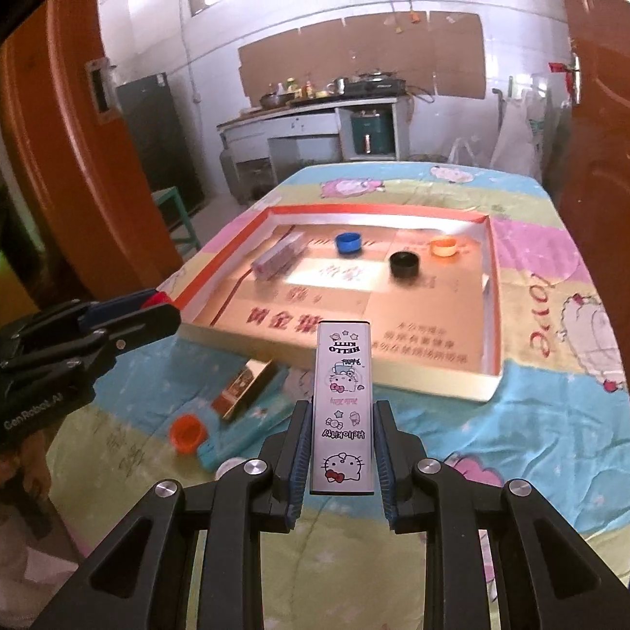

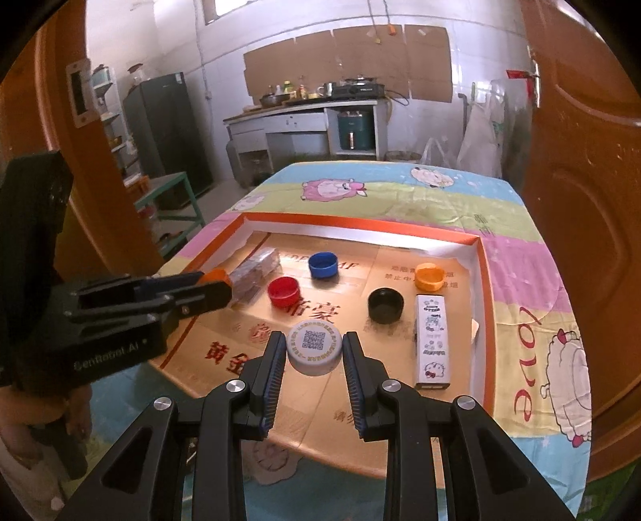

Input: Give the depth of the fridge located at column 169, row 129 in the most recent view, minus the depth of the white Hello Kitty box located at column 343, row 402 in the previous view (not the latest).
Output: 174.2cm
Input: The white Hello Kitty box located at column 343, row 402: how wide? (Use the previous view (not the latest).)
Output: ~2.4cm
